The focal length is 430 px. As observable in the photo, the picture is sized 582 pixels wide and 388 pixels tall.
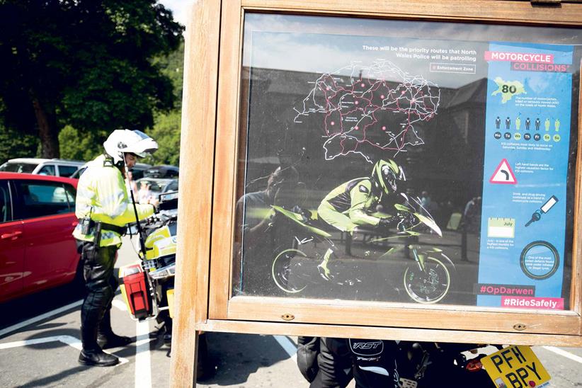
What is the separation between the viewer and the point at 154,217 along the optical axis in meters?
4.21

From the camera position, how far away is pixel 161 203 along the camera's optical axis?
4.16 metres

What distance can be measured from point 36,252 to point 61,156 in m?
40.8

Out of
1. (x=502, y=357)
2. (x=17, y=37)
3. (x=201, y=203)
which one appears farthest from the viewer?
(x=17, y=37)

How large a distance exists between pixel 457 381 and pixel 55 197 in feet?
15.9

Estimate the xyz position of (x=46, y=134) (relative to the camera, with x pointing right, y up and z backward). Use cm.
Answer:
(-1105, 267, -1956)

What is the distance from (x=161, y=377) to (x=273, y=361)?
103 centimetres

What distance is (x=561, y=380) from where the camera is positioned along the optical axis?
3797 mm

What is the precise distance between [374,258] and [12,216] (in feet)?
14.2

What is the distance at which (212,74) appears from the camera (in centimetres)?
170

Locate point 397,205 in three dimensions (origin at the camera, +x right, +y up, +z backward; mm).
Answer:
(441, -48, -1793)

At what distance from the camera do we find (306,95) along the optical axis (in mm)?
1782

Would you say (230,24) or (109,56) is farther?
(109,56)

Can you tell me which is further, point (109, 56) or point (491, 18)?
point (109, 56)

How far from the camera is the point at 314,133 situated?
179cm

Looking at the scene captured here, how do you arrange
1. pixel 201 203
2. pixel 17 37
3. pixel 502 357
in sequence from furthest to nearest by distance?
pixel 17 37
pixel 502 357
pixel 201 203

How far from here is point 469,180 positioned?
5.85ft

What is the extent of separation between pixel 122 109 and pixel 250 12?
17.9 metres

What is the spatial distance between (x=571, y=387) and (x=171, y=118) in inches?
2005

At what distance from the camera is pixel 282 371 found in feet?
12.8

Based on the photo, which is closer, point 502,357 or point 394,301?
point 394,301

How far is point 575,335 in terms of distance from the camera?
68.1 inches

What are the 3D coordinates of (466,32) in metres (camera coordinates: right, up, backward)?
(0.71, 0.66, -1.75)
